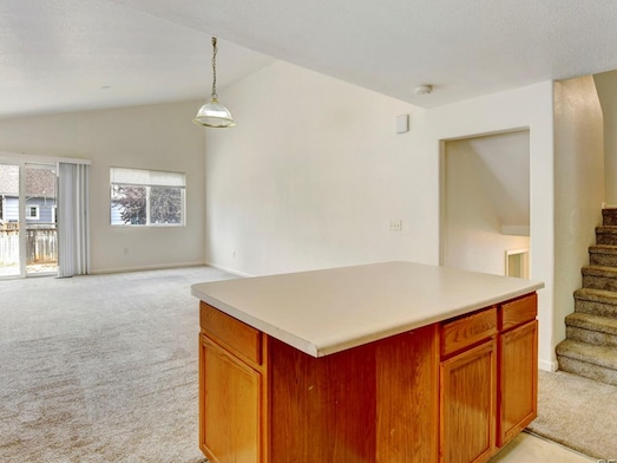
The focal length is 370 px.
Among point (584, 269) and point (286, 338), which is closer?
point (286, 338)

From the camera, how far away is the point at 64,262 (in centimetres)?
653

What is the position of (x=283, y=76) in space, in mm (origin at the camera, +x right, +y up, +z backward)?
(-409, 2511, -5866)

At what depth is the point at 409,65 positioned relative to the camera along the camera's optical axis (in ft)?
8.27

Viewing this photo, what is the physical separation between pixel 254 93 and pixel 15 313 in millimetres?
4879

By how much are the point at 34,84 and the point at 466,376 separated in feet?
17.5

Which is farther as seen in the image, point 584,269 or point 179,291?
point 179,291

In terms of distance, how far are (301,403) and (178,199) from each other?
285 inches

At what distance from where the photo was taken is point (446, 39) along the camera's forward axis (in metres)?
2.14

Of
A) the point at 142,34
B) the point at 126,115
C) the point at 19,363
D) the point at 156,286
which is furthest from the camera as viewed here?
the point at 126,115

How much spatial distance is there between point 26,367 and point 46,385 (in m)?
0.46

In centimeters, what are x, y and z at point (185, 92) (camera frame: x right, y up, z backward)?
(-231, 261, -676)

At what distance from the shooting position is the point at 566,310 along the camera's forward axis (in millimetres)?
3150

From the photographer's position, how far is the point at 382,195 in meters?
4.18

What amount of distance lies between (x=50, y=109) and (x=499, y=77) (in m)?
6.45

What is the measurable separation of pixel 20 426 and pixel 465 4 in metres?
3.25

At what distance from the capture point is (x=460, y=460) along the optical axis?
1.62 meters

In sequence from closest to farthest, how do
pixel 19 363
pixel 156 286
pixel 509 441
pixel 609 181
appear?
1. pixel 509 441
2. pixel 19 363
3. pixel 609 181
4. pixel 156 286

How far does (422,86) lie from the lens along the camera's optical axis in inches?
115

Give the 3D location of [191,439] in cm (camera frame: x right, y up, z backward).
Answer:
(-63, -112, -198)

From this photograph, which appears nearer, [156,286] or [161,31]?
[161,31]

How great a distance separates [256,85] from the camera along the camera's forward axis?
655 cm

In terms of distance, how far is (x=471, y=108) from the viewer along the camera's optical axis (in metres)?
3.27
